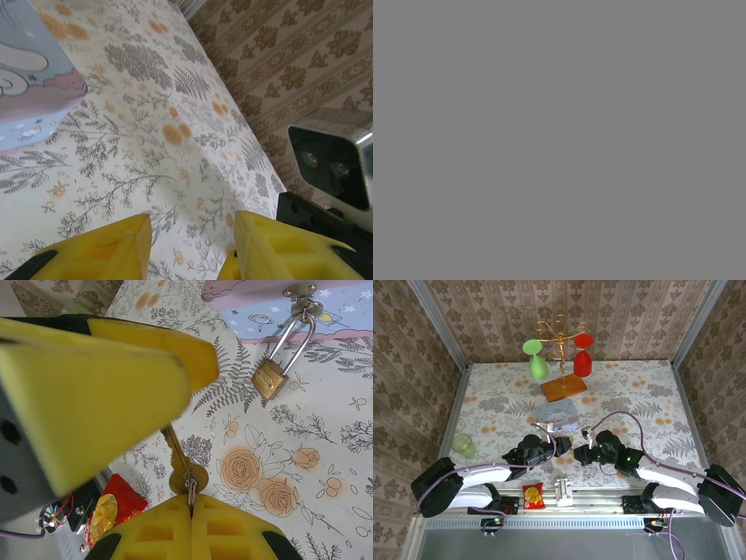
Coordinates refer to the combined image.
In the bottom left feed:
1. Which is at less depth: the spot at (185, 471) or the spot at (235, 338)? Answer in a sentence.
In the depth comparison of the spot at (185, 471) and the spot at (235, 338), the closer one is the spot at (185, 471).
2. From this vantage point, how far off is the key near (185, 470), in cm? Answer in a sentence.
The range from the camera to the key near (185, 470) is 9.1 centimeters.
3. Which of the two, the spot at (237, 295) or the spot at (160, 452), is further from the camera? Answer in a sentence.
As for the spot at (237, 295) and the spot at (160, 452), the farther away is the spot at (160, 452).
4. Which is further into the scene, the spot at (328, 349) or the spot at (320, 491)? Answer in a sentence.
As for the spot at (328, 349) and the spot at (320, 491), the farther away is the spot at (328, 349).
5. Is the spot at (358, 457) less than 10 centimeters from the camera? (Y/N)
N
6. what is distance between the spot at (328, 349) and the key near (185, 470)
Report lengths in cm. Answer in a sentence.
The distance of the spot at (328, 349) from the key near (185, 470) is about 18.0 centimeters.
